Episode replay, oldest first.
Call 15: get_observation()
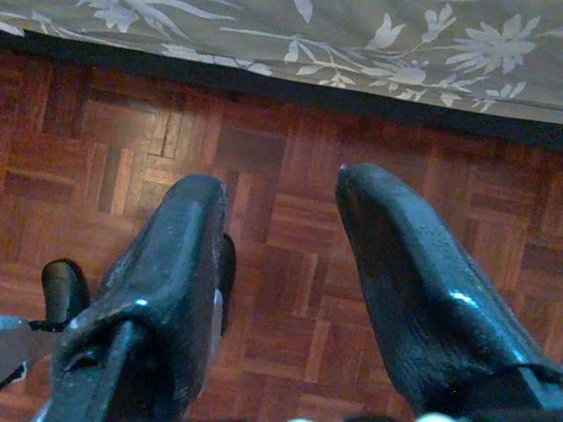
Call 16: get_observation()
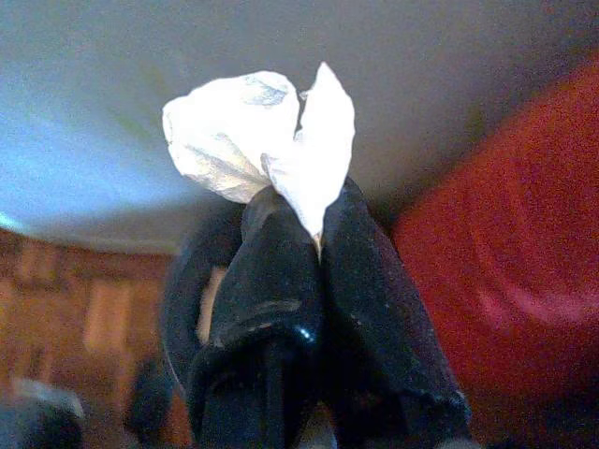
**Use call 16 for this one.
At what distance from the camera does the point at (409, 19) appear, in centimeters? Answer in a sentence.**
I'd say 20.0 cm.

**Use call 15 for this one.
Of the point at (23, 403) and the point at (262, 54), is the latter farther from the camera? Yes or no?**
No

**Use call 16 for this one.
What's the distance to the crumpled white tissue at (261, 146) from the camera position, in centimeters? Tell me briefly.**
Looks like 8.1 cm.

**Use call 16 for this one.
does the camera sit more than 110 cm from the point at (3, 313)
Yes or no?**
No

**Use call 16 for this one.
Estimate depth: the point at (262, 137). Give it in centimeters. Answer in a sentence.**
Its depth is about 8.1 cm.

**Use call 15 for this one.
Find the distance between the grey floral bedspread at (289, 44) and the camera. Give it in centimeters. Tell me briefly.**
Roughly 38.5 cm from the viewpoint.

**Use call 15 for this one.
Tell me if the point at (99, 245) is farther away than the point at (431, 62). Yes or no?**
Yes

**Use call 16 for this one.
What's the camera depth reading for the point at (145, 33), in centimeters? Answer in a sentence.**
Its depth is about 21.1 cm.

